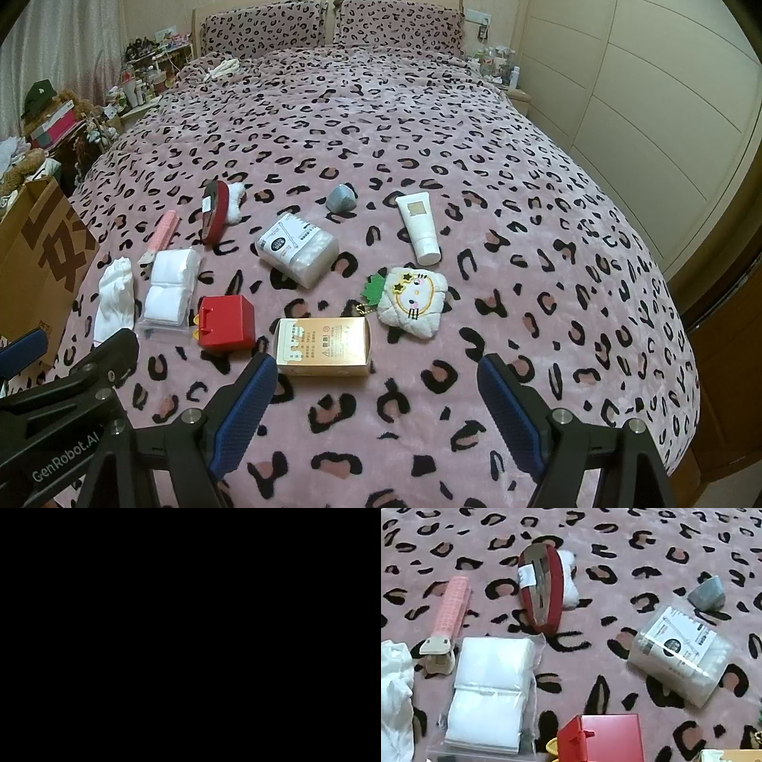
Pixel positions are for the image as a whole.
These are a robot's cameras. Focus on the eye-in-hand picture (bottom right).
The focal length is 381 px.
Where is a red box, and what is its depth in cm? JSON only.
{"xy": [602, 751], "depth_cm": 25.7}
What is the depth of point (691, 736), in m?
0.29
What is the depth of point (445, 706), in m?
0.32
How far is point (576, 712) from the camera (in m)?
0.31
